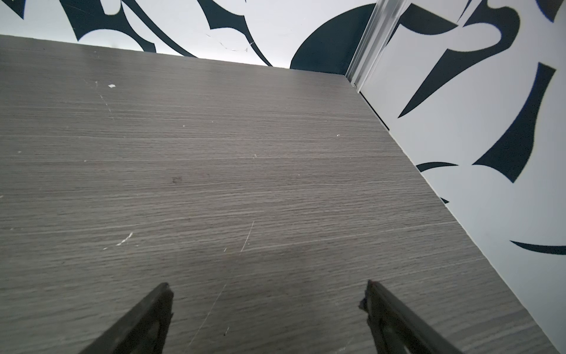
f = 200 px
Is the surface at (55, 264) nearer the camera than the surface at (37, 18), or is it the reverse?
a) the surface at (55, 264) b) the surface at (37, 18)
a)
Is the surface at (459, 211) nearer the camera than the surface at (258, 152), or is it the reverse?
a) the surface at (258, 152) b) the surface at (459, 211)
a)
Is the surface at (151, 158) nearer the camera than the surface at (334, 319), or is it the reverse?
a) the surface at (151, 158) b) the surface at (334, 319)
b)
